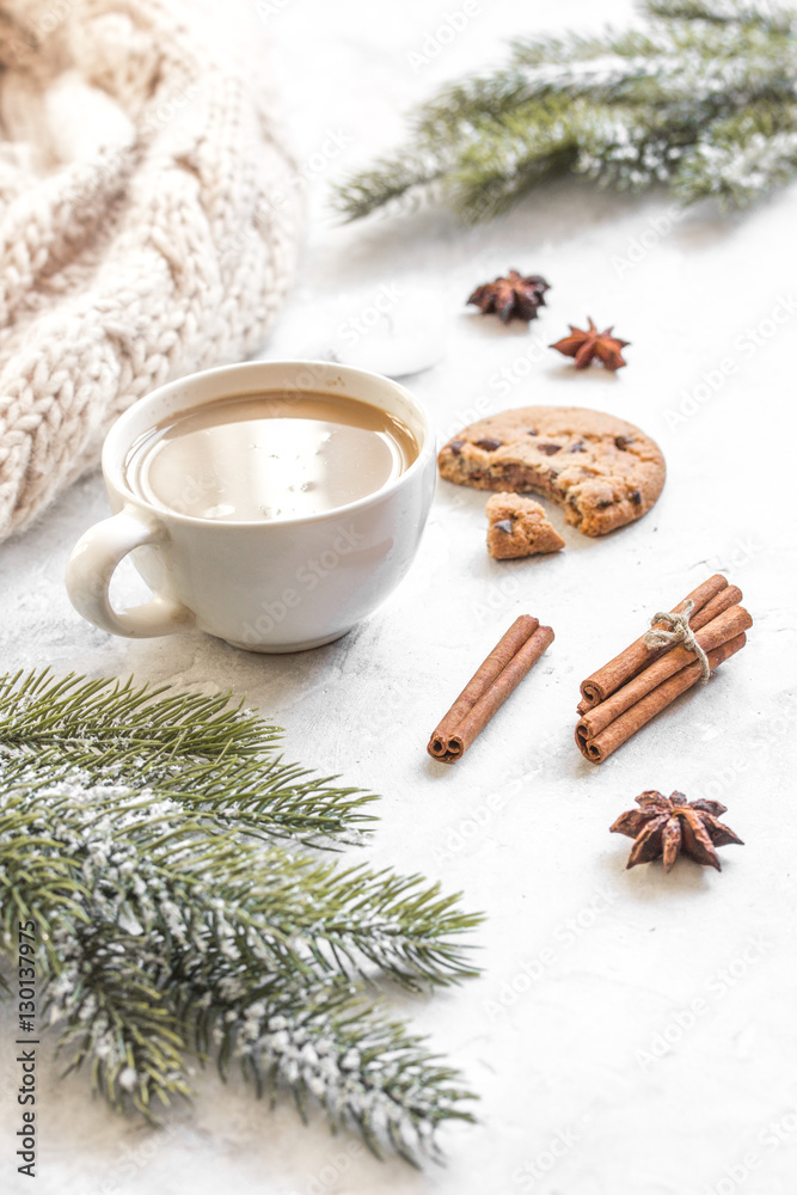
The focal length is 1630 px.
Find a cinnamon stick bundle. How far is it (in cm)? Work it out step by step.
Location: (662, 672)
Edges: (576, 735), (746, 611)
Apparent span = √((746 - 576)² + (735 - 611)²) = 210 px
Real span ≈ 5.8 cm
Depth = focal length · real span / apparent span = 1630 · 5.8 / 210 = 45.0 cm
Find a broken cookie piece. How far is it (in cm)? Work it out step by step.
Location: (519, 528)
Edges: (488, 510), (559, 550)
Apparent span = √((559 - 488)² + (550 - 510)²) = 81 px
Real span ≈ 2.6 cm
Depth = focal length · real span / apparent span = 1630 · 2.6 / 81 = 52.3 cm
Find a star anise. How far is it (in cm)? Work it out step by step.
Location: (674, 829)
Edges: (613, 825), (740, 838)
Apparent span = √((740 - 613)² + (838 - 825)²) = 128 px
Real span ≈ 3.2 cm
Depth = focal length · real span / apparent span = 1630 · 3.2 / 128 = 40.8 cm
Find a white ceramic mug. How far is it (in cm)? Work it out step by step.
Location: (253, 555)
Edges: (67, 583), (433, 479)
Apparent span = √((433 - 67)² + (583 - 479)²) = 380 px
Real span ≈ 10.3 cm
Depth = focal length · real span / apparent span = 1630 · 10.3 / 380 = 44.2 cm
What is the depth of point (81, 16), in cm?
69.7
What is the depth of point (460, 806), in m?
0.427
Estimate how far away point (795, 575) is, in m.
0.498
